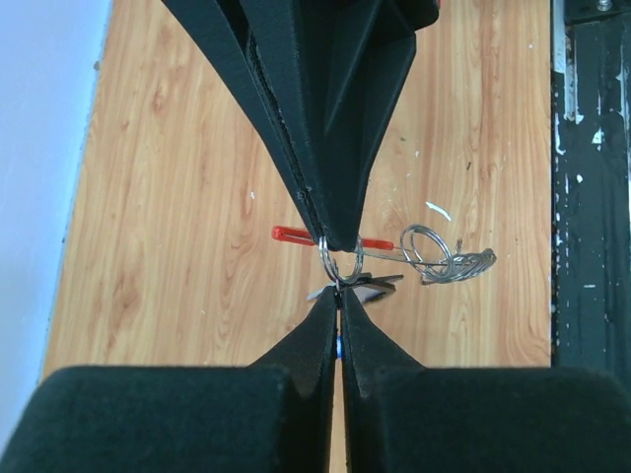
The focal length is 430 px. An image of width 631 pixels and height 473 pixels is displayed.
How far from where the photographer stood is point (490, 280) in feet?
1.365

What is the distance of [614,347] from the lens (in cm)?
35.8

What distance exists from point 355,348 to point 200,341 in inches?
19.89

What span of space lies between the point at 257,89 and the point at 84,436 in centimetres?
10.7

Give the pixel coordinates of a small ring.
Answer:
(323,260)

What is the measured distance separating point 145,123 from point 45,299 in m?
0.325

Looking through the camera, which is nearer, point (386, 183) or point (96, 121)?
point (386, 183)

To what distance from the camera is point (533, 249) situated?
40.4cm

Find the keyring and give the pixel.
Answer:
(419, 252)

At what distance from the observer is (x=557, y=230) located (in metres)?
0.399

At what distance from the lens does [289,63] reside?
0.113m

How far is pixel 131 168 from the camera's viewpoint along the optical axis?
67.6cm

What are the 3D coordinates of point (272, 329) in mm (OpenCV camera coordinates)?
(-51, 112, 514)

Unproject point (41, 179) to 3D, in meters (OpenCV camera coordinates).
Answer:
(-0.437, -0.091, 0.703)

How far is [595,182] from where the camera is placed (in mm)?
391

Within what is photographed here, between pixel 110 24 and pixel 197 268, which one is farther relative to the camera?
pixel 110 24

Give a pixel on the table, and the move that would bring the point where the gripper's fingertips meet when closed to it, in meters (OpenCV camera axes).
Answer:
(172, 197), offset (-0.215, -0.076, 0.479)

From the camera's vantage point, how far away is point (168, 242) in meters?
0.614

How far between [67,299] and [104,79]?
376 mm

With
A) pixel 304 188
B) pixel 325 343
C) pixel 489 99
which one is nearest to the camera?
pixel 325 343
